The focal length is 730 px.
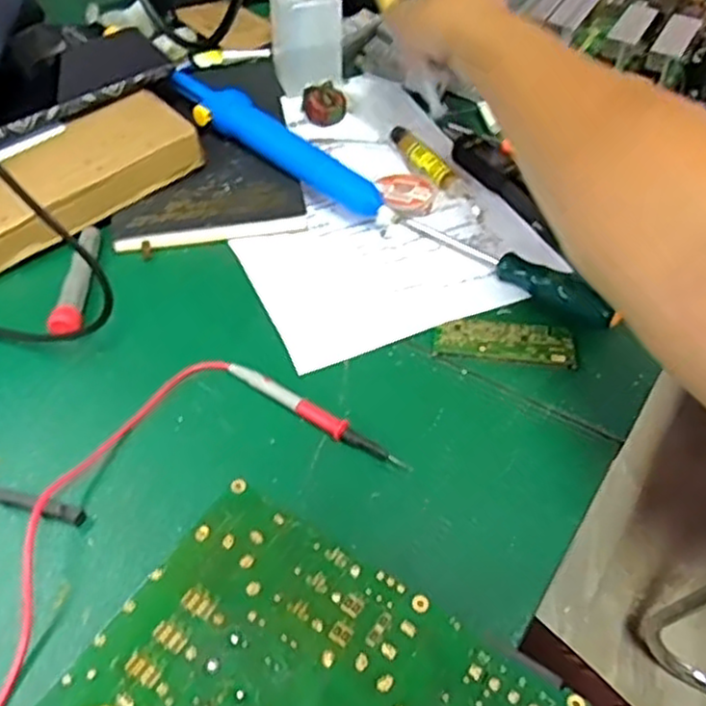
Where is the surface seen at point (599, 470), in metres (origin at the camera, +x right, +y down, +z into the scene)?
(0.144, 0.069, 0.428)

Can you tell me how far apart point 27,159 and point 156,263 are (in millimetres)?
128

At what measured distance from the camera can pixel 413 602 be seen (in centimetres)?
33.5

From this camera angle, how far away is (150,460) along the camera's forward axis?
1.371ft

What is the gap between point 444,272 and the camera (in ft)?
1.73

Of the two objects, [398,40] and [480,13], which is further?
[398,40]

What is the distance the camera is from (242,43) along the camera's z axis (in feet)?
2.26

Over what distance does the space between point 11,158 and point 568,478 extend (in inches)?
17.84

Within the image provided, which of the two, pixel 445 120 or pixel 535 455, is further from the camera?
pixel 445 120

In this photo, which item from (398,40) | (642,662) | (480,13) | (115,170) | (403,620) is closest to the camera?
(403,620)

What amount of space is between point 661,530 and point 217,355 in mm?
1008

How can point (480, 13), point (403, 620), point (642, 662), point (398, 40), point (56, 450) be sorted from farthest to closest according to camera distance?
point (642, 662) → point (398, 40) → point (480, 13) → point (56, 450) → point (403, 620)

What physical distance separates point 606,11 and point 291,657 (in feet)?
2.25

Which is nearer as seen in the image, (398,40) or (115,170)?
(115,170)

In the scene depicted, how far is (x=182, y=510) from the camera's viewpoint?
0.40 meters

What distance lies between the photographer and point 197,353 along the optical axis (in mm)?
477

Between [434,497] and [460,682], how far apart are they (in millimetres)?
117

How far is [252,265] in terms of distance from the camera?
526mm

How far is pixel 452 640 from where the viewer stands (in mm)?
324

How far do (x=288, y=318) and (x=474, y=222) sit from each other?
167 millimetres

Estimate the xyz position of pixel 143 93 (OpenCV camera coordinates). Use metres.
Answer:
(-0.163, -0.200, 0.576)

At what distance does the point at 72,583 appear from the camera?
36.9 centimetres

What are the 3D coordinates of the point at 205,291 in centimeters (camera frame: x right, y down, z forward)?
(-10.4, -4.3, 51.1)
